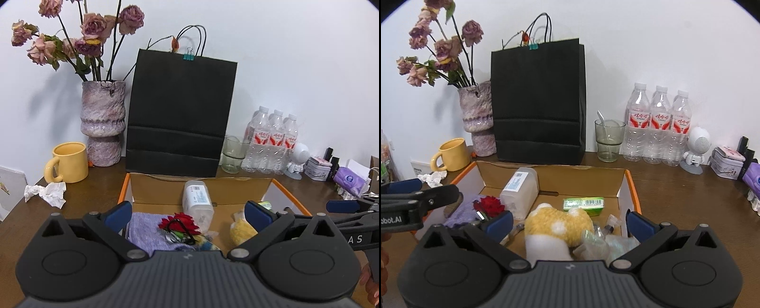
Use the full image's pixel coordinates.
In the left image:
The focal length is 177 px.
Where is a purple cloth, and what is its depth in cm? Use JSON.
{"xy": [148, 228], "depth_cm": 26.5}
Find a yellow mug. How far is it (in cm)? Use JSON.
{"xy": [69, 162], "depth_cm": 34.3}
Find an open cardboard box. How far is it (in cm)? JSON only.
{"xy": [157, 191], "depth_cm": 34.5}
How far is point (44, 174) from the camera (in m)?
0.294
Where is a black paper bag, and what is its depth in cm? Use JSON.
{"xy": [180, 114], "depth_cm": 42.8}
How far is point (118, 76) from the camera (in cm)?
46.5
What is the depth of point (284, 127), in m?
0.543
